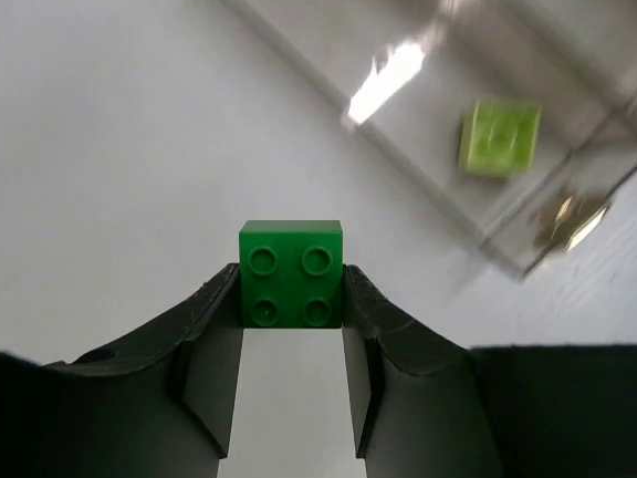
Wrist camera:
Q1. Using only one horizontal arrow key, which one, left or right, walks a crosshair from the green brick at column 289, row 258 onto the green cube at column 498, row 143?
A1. Right.

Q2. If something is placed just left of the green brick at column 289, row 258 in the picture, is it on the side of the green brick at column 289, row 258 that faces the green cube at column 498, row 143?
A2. No.

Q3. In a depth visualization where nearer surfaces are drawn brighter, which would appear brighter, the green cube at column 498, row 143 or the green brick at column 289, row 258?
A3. The green brick.

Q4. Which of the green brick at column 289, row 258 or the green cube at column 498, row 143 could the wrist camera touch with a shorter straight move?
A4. The green brick.

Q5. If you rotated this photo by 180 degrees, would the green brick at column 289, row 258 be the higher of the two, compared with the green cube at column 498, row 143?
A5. Yes.

